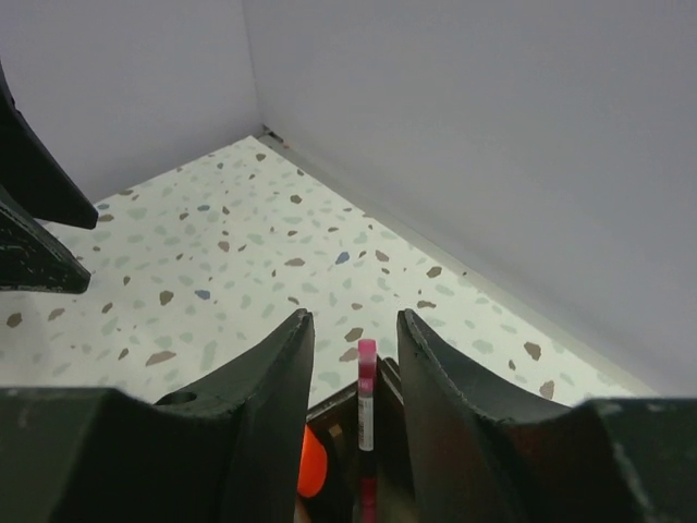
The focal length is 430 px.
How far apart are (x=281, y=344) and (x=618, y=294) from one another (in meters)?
0.36

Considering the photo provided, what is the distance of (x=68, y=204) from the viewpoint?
0.28 metres

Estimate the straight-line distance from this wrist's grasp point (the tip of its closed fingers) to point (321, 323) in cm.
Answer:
28.0

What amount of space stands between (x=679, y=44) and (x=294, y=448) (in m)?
0.32

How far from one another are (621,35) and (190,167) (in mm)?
530

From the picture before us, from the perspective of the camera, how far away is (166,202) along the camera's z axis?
0.56 metres

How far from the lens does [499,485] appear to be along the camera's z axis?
51mm

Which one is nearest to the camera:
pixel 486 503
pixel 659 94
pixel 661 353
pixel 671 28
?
pixel 486 503

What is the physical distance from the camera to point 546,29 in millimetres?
308

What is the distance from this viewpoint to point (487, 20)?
33.8 cm

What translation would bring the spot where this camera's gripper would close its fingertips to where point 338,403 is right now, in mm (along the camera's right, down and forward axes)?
(-9, 53, 76)

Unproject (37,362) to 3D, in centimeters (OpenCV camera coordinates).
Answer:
(-29.9, 8.8, 39.5)

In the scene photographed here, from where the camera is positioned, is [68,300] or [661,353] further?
[68,300]

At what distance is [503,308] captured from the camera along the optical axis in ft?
1.43

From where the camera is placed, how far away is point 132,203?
55.4 cm

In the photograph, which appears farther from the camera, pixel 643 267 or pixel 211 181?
pixel 211 181

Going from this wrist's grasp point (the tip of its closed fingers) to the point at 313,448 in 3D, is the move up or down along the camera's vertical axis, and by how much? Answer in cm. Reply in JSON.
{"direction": "down", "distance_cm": 6.6}

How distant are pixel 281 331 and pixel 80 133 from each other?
56.2 cm

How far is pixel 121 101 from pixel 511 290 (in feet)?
1.75

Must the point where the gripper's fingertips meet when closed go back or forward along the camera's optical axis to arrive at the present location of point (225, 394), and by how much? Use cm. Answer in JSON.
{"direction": "back", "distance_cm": 7.3}

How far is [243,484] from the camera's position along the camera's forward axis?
62 millimetres

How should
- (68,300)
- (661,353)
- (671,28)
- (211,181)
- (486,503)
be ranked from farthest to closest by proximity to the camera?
(211,181) → (68,300) → (661,353) → (671,28) → (486,503)

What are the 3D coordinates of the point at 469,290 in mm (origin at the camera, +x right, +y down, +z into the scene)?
(119, 24, 453)

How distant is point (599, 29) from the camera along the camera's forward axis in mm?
283

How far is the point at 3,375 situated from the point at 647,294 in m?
0.57

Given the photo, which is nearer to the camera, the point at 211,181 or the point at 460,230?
the point at 460,230

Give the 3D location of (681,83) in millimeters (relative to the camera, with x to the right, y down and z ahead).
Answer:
(203, -116, 265)
